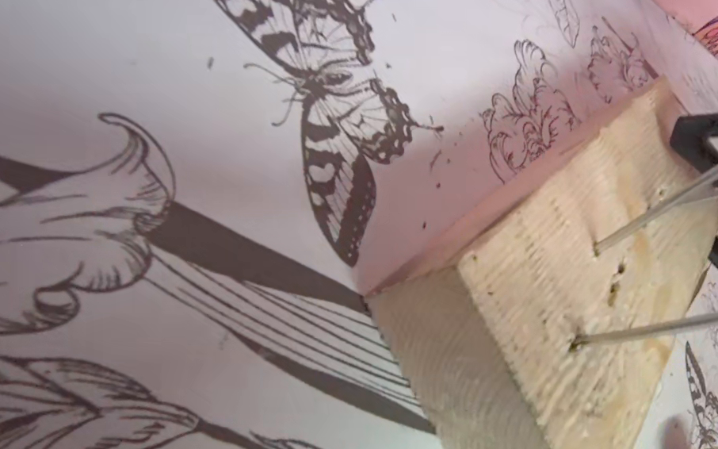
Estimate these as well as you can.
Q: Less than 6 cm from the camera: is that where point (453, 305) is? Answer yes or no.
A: no
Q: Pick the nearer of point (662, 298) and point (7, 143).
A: point (7, 143)
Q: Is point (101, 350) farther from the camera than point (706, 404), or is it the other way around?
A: point (706, 404)
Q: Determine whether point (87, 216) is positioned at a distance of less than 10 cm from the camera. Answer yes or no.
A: no
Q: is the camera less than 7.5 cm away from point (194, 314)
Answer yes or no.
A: no
